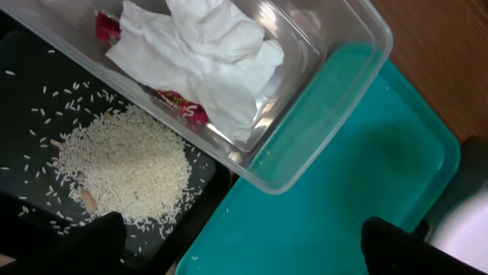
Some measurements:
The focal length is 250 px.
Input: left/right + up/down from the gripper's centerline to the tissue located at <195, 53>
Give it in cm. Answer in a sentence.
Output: Lining the jaws up with the tissue located at <195, 53> requires a translation of 4.5 centimetres to the left and 4.2 centimetres up.
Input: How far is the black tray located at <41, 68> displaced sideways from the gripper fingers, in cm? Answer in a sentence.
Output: The TCP must translate sideways to align with the black tray located at <41, 68>, by 19.7 centimetres to the left.
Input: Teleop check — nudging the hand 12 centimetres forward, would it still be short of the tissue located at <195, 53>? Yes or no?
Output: yes
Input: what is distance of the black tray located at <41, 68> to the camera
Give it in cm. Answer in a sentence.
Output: From the lens, the black tray located at <41, 68> is about 23.8 centimetres away.
